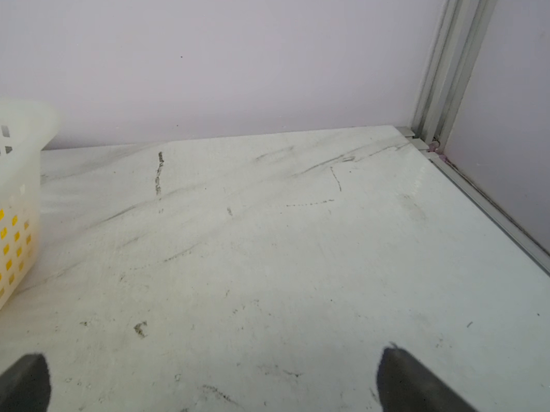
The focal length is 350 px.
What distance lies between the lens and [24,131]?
0.693 ft

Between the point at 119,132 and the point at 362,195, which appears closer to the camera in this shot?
the point at 362,195

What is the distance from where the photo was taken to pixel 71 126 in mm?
363

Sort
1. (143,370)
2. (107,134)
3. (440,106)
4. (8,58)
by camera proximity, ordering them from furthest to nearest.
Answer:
1. (440,106)
2. (107,134)
3. (8,58)
4. (143,370)

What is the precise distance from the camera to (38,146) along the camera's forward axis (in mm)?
176

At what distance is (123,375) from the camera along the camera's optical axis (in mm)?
193

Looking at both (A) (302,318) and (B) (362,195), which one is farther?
(B) (362,195)

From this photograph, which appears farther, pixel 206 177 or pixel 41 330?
pixel 206 177

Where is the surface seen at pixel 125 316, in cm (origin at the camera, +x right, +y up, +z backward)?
(-9.7, -6.6, -21.8)

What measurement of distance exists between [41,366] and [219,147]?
0.309m

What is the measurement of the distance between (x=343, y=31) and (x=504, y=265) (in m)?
0.251

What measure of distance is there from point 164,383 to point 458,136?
1.295ft

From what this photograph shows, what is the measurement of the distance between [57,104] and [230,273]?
0.274 metres

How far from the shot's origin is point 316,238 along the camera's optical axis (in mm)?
290

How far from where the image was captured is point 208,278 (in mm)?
248

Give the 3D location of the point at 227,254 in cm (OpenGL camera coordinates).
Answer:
(-3.8, -3.4, -26.7)

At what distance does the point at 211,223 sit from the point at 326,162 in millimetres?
143

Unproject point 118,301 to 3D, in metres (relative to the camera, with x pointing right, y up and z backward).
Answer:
(-0.105, -0.060, -0.225)

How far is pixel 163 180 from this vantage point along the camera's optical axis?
326 millimetres

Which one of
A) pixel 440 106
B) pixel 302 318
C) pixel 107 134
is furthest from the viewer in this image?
pixel 440 106

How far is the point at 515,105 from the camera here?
0.358 meters

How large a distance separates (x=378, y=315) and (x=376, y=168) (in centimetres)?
16.3

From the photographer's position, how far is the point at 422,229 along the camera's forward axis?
310 millimetres
